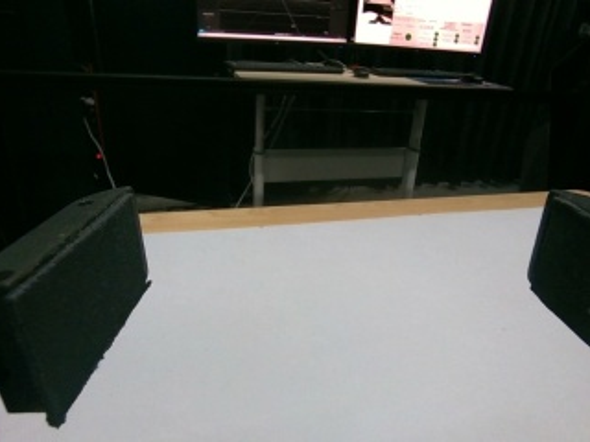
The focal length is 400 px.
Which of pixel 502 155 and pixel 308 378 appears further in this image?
pixel 502 155

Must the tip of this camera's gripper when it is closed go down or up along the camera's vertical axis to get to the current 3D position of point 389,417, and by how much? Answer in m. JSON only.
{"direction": "down", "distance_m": 0.111}

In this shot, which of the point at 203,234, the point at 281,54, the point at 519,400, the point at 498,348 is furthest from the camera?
the point at 281,54

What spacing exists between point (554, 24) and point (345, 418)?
2.85m

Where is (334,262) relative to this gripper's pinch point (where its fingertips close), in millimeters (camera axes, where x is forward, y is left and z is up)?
(275, -25, -38)

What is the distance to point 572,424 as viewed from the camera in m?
0.23

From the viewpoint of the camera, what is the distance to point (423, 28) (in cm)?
173.2

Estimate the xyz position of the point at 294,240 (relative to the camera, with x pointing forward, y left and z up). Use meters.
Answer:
(0.427, 0.001, -0.021)

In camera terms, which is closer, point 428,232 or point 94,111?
point 428,232

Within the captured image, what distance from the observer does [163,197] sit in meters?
2.16

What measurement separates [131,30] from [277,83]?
1.04 m

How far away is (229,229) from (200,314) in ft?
0.49

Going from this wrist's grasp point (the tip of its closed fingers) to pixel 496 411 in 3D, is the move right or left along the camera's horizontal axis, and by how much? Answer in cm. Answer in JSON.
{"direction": "right", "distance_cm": 10.7}

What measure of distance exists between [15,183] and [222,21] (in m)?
0.92

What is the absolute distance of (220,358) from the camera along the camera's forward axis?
26.6 cm

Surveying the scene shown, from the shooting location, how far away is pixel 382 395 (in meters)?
0.24

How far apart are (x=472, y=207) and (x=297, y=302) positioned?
0.39 m

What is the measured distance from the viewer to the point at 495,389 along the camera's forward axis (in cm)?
24.8

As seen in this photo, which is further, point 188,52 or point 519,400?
point 188,52

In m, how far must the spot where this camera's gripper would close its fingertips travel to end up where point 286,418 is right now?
0.16

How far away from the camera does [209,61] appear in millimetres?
1838

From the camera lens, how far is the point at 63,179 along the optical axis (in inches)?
53.47

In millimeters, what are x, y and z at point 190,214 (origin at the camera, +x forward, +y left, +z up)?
(524, 135, 8)

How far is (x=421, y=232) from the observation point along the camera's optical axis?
0.46m

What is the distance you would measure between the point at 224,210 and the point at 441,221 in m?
0.28

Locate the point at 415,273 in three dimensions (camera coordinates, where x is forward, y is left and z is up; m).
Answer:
(0.373, -0.114, -0.050)

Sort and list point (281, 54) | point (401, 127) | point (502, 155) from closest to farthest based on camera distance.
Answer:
point (281, 54) → point (401, 127) → point (502, 155)
